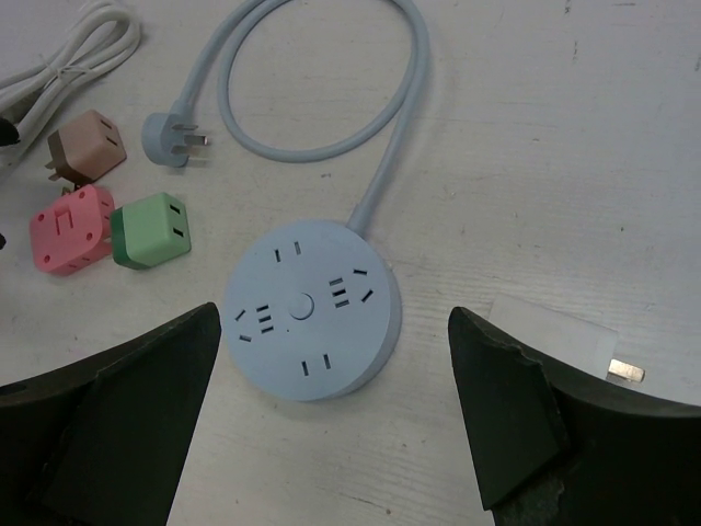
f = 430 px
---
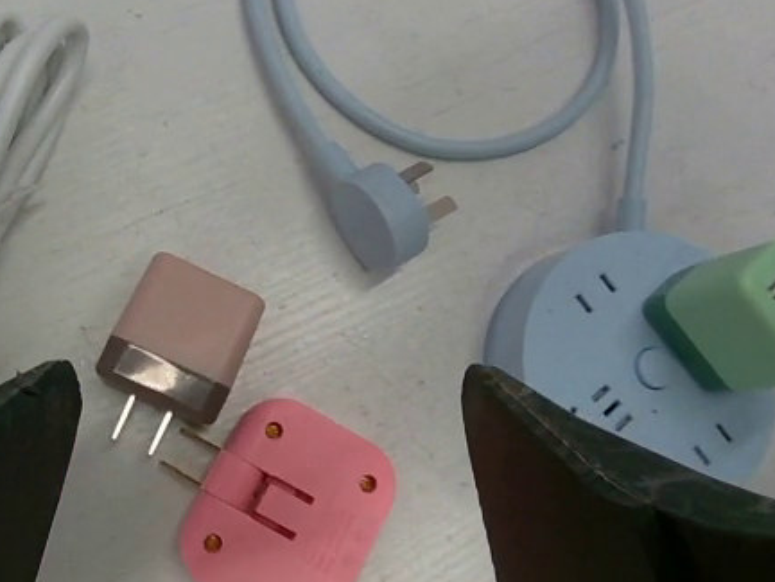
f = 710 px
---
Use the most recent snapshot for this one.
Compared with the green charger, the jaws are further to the left in the image.
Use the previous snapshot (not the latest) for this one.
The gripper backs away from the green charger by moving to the right.
